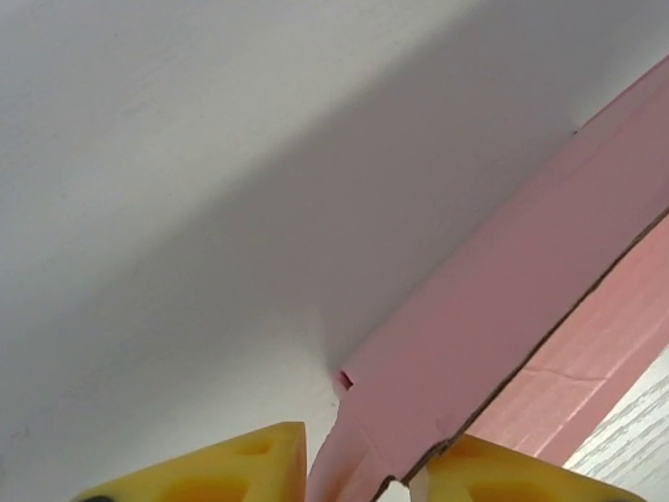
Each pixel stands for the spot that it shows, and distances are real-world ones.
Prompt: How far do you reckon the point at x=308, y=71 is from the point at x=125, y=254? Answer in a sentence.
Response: It comes to 11.2 centimeters.

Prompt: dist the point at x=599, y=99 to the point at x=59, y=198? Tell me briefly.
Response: Around 24.0 centimeters, point to point.

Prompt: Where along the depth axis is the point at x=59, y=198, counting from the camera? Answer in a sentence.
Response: Its depth is about 22.3 centimeters.

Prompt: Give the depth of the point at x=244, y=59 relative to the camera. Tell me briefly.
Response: 23.1 centimeters, roughly.

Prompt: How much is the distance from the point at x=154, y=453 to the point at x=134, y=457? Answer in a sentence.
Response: I get 0.8 centimeters.

